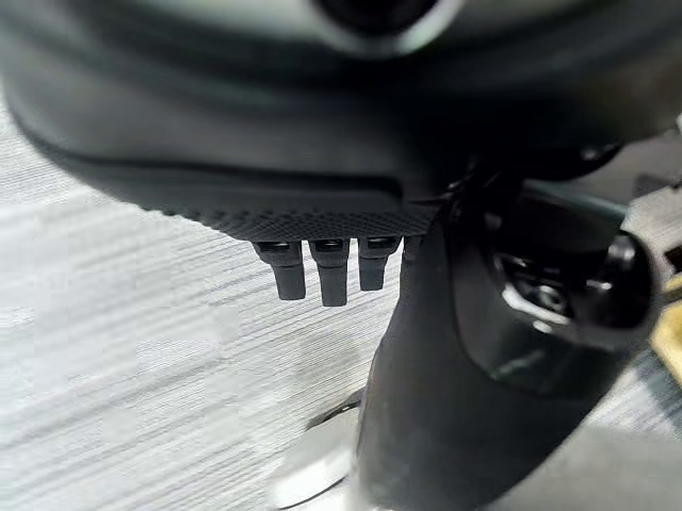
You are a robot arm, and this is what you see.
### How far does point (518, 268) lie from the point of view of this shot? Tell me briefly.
About 6.0 cm.

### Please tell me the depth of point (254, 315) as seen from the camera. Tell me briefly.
Roughly 56.4 cm.

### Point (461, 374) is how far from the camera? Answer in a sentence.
Point (461, 374) sits about 6.5 cm away.

